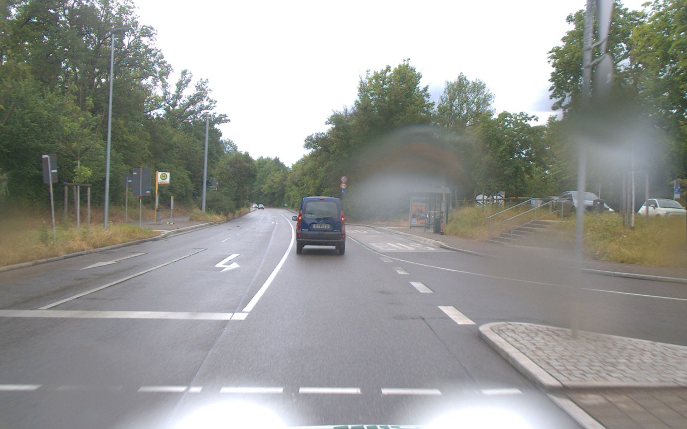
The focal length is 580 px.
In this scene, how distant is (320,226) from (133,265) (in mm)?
5733

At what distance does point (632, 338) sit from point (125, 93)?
49.7 meters

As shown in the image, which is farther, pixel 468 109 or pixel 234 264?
pixel 468 109

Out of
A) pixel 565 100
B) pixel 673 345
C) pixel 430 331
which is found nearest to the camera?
pixel 673 345

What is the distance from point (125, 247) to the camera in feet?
67.5

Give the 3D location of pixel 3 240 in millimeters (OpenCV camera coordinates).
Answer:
(-8885, 707, 14830)

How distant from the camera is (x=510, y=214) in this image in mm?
27197

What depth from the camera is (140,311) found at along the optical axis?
8.31m

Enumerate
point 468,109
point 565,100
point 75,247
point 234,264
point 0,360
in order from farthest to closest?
point 468,109 → point 565,100 → point 75,247 → point 234,264 → point 0,360

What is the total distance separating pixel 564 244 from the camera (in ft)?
63.4

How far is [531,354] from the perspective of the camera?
563cm

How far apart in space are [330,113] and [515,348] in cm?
5422

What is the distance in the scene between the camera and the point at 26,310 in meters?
8.50

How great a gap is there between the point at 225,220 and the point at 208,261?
122ft

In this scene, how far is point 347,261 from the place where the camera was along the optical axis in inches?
637

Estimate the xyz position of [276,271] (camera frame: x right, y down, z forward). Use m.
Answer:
(-1.71, 1.36, 13.50)

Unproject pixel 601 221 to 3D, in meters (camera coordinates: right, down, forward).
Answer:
(8.88, 0.37, 20.32)

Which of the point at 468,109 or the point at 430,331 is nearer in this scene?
the point at 430,331

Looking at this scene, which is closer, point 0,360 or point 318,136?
point 0,360

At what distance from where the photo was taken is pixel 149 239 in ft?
78.4

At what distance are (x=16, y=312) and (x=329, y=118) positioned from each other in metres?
50.9

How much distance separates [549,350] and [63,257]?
14.1 m

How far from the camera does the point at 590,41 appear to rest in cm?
640
